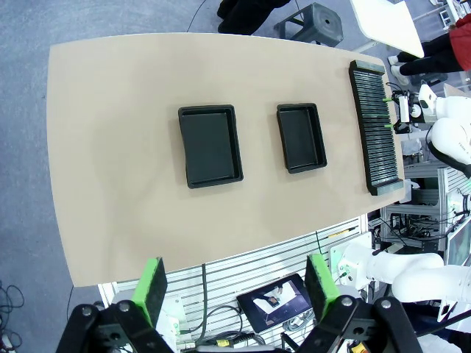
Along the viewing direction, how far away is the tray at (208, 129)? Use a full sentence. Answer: The depth of the tray at (208, 129) is 64.1 cm.
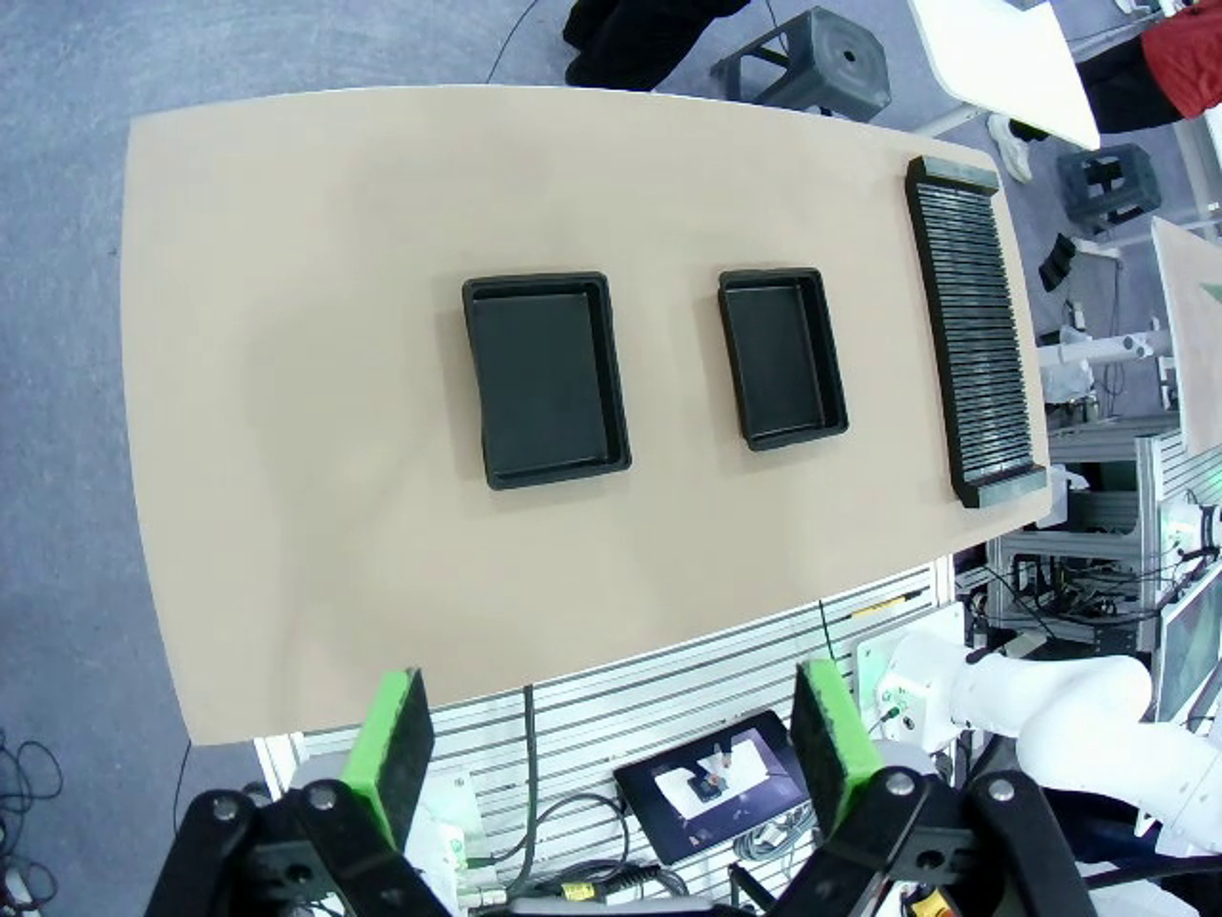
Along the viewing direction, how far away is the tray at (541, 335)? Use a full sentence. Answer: The depth of the tray at (541, 335) is 64.1 cm.
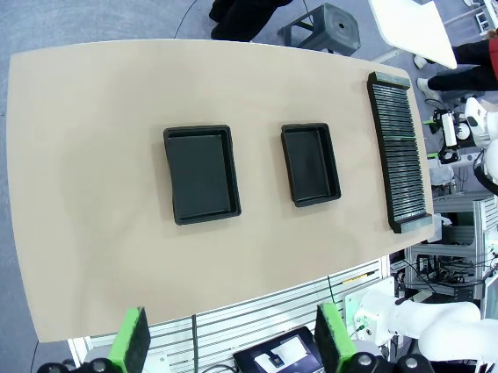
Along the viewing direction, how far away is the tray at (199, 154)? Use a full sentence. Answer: The depth of the tray at (199, 154) is 64.1 cm.
